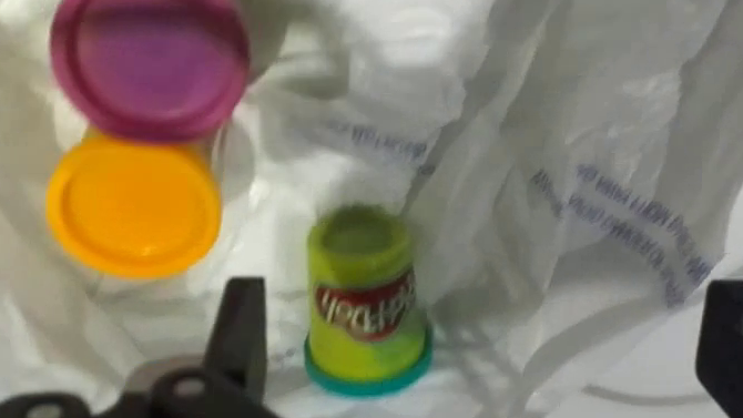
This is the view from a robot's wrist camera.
How far do you reckon the purple-lidded cup located at (151, 47) is from the orange-lidded cup located at (135, 206)?
A) 0.052 meters
B) 0.120 meters
C) 0.181 meters
D) 0.079 meters
=> A
How wide is the orange-lidded cup located at (135, 206) from the gripper's point of view?
A) 0.050 meters
B) 0.034 meters
=> A
In the real world, how long is the green-yellow can?
A) 0.072 meters
B) 0.019 meters
C) 0.037 meters
=> A
